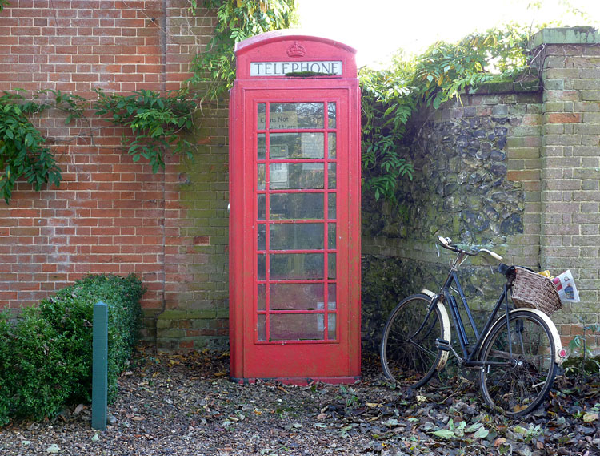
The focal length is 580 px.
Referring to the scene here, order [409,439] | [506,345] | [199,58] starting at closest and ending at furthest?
[409,439] < [506,345] < [199,58]

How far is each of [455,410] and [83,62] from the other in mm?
4837

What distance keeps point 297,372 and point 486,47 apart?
10.5ft

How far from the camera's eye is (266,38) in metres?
4.79

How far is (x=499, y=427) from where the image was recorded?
369 centimetres

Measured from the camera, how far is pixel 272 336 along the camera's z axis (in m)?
4.95

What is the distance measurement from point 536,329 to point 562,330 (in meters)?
0.24

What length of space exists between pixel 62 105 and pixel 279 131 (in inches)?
101

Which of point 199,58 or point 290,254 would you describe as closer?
point 290,254

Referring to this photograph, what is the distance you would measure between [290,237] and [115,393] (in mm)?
1808

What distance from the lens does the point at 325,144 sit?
15.8ft

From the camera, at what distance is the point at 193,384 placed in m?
4.97

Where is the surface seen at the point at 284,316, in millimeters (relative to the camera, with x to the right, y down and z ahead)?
(-132, 753, 4934)

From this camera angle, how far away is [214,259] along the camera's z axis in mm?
6043

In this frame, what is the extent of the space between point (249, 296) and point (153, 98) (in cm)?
231

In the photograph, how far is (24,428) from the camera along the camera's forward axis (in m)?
3.72

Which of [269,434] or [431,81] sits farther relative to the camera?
[431,81]

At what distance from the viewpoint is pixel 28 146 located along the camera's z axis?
5.69 m

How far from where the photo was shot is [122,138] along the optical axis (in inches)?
236

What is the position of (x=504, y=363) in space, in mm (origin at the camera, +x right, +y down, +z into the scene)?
(1445, 956, 4113)

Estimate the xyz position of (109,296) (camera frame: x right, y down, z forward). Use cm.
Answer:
(-150, 53, 458)

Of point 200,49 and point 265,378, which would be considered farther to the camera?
point 200,49

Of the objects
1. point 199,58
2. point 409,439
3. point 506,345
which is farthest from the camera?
point 199,58
